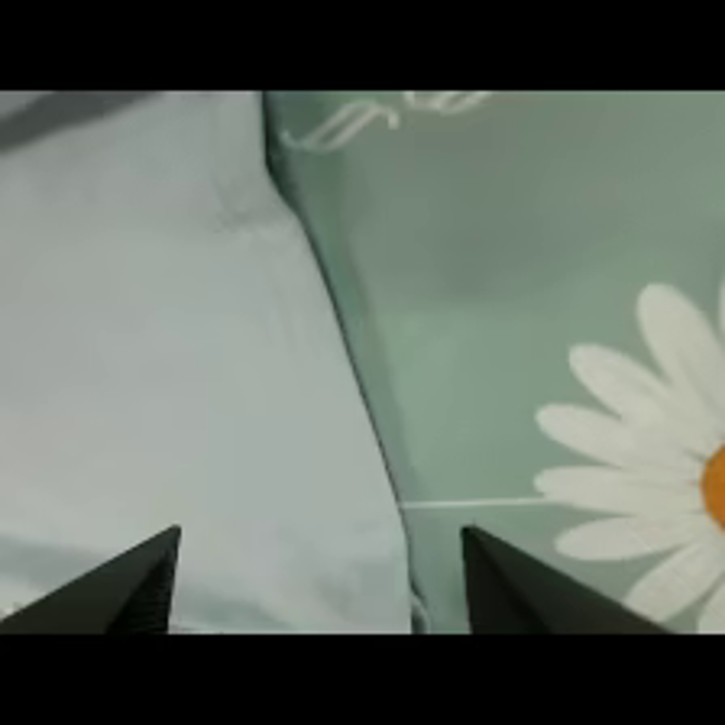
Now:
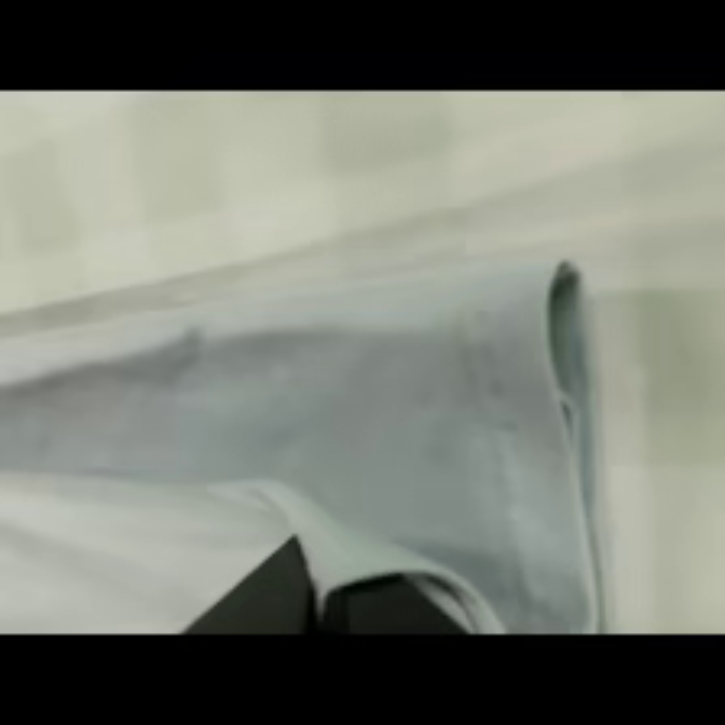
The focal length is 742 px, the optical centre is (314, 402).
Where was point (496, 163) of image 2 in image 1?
out of view
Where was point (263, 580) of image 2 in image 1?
on the gripper
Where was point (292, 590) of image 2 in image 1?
on the gripper
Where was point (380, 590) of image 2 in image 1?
on the gripper
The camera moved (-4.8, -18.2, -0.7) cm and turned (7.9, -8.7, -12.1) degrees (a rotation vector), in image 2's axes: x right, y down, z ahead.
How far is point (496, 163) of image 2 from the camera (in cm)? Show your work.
Match in image 1: out of view, so can't triangulate
Depth ≈ 18.5 cm
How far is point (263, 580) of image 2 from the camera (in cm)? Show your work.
Match in image 1: it moves with the camera, so can't triangulate
Depth ≈ 15.6 cm
